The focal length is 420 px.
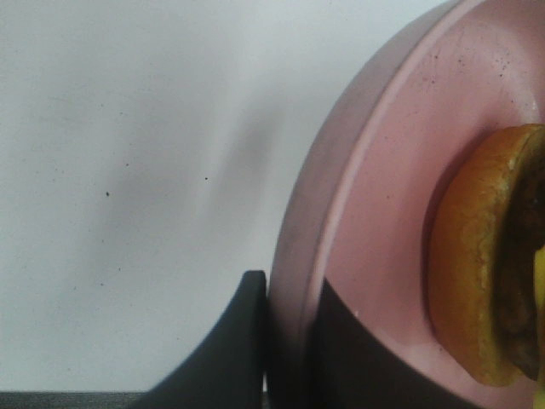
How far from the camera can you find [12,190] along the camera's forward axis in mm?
195

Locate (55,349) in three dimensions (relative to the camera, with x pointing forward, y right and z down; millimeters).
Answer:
(208, -105, 78)

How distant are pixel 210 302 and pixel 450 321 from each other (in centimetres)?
14.4

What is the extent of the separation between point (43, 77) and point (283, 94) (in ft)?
0.46

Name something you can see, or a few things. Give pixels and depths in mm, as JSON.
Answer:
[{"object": "burger", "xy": [490, 256], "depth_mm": 142}, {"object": "pink plate", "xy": [375, 187], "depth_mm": 138}]

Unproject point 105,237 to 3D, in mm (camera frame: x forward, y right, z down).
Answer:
(219, -85, 25)

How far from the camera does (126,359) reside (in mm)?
228

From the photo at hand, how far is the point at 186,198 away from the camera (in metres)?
0.24

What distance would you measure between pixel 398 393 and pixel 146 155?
191 millimetres

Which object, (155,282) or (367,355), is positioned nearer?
(367,355)

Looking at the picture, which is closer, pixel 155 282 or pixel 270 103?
pixel 155 282

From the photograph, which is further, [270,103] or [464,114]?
[270,103]

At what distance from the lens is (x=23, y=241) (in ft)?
0.65

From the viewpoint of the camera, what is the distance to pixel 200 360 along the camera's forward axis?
0.246 feet

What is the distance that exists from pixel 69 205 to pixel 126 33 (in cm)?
9.2

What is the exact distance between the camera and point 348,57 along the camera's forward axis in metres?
0.31

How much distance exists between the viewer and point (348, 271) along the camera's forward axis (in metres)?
0.14

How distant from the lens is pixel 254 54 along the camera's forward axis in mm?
266
